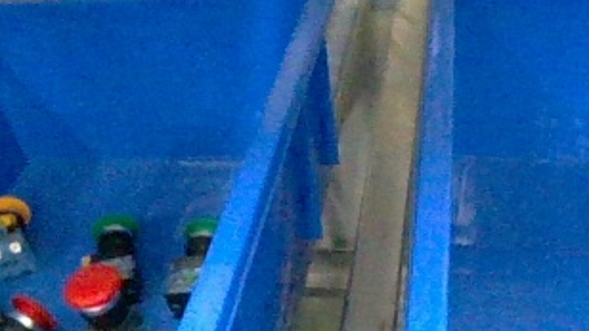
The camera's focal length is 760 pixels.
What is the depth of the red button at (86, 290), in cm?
48.9
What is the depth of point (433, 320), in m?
0.332
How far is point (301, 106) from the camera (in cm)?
49.4
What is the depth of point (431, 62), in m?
0.507
